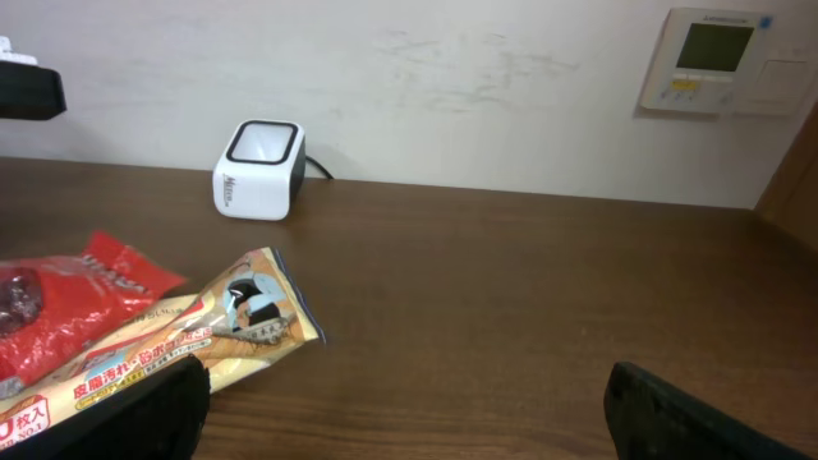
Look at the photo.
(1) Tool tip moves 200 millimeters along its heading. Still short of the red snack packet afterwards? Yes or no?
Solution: no
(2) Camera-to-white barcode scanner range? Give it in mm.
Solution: 490 millimeters
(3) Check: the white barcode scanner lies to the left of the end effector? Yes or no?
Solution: yes
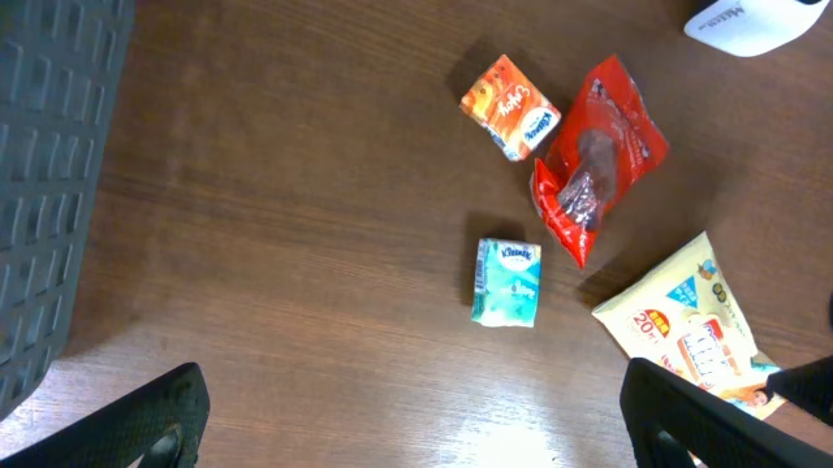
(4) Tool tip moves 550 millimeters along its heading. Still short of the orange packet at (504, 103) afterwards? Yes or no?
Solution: no
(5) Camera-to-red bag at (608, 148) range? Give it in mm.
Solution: 367 millimeters
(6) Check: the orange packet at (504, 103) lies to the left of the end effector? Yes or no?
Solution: no
